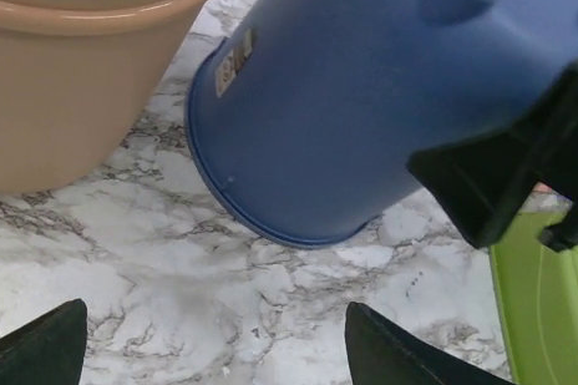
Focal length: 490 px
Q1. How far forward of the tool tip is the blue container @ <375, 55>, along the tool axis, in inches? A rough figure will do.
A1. 8

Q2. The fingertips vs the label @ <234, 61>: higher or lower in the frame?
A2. lower

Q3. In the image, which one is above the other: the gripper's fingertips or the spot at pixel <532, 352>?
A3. the gripper's fingertips

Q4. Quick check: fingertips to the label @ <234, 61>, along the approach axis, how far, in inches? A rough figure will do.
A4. 11

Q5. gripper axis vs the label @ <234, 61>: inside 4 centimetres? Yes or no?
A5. no

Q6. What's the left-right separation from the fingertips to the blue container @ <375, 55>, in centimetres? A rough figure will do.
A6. right: 9

